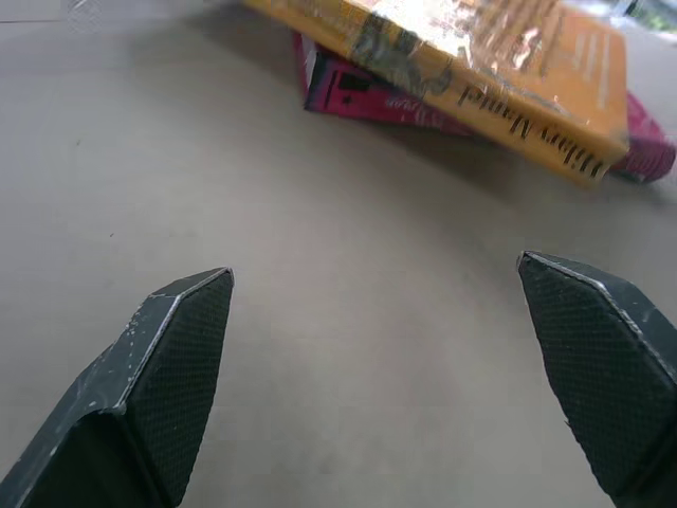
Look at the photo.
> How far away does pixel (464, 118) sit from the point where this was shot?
Roughly 18.3 cm.
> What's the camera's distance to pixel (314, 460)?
10.7 cm, roughly.
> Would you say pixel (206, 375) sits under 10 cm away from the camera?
yes
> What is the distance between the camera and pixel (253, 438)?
10.3 cm or so.
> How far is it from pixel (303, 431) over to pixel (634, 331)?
I'd say 8.0 cm.
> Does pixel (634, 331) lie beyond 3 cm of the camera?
yes
